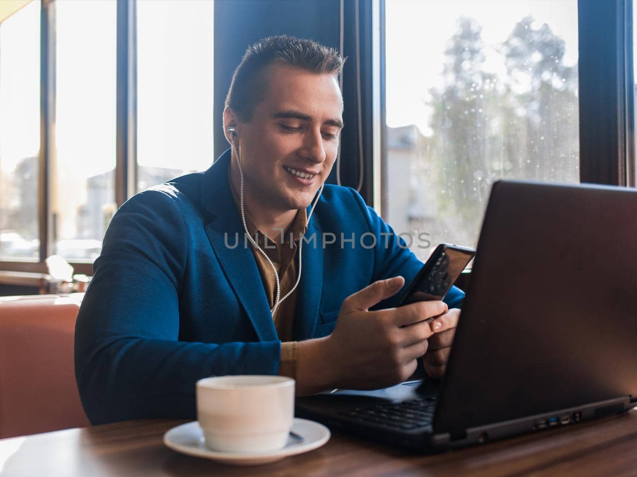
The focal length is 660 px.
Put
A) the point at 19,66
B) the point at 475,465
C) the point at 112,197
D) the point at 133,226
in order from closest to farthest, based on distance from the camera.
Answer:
the point at 475,465
the point at 133,226
the point at 112,197
the point at 19,66

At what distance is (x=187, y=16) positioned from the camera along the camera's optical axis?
3324 millimetres

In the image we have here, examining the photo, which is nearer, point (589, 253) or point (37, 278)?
point (589, 253)

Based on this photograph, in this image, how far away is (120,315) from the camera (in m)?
1.02

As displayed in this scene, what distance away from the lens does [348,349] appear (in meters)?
0.92

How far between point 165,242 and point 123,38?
2.81 m

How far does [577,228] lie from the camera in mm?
672

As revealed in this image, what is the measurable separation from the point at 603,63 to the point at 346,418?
128 cm

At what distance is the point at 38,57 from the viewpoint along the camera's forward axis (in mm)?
4648

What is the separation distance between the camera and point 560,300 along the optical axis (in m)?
0.70

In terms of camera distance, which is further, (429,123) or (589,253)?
(429,123)

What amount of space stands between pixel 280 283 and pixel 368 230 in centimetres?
29

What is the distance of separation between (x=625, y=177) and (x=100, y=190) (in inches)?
126

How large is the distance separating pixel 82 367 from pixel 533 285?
69 centimetres

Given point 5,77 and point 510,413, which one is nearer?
point 510,413

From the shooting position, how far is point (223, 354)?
93 centimetres

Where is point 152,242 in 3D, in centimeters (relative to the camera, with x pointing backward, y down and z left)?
(-120, 1, 30)

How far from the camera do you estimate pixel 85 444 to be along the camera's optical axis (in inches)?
29.4

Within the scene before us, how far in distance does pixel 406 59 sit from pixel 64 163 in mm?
2963

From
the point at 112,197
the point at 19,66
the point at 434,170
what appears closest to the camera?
the point at 434,170

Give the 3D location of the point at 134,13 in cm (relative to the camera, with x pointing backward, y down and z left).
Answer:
(-372, -127, 104)

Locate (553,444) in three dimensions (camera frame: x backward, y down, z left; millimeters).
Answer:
(-740, 233, -266)

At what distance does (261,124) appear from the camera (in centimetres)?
150
